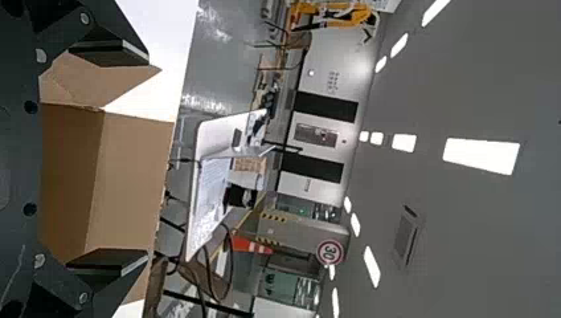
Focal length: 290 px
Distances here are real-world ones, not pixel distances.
The distance of the spot at (184, 41) from the spot at (102, 225) is about 0.44 metres.
The spot at (343, 115) lies at roughly 10.22 metres from the camera.
The distance between the lens and the spot at (392, 54) is 7.78 metres.
Of the spot at (458, 98) and the spot at (531, 265), the more remote from the camera is the spot at (458, 98).
The spot at (394, 216) lies at roughly 4.78 metres from the camera.
Of the spot at (184, 41) and the spot at (102, 225), the more remote from the camera is the spot at (184, 41).
Measured point to point, the spot at (392, 54) and the spot at (458, 98) are 4.84 metres apart.
The real-world distance between the spot at (394, 216) and the spot at (531, 265) is approximately 2.90 metres.
